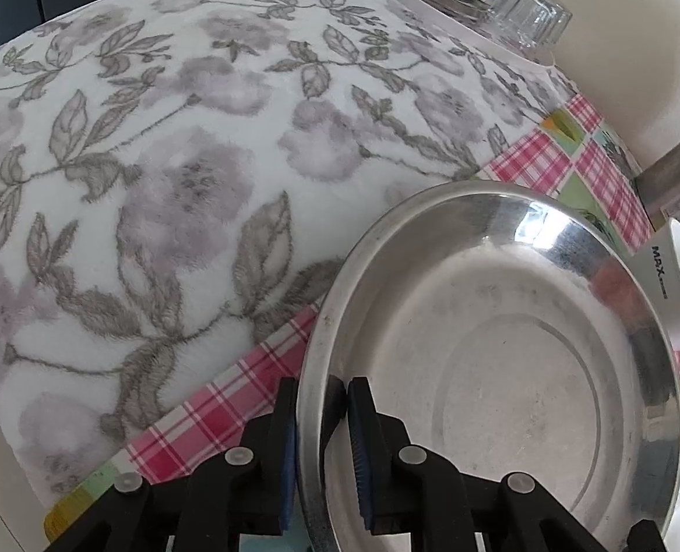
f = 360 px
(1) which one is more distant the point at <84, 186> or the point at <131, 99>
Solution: The point at <131, 99>
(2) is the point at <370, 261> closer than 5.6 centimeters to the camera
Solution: No
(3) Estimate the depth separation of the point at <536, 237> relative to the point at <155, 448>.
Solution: 7.4 centimeters
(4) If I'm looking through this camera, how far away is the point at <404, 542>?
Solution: 10.9 centimeters
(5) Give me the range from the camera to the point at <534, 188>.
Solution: 23.0 centimeters
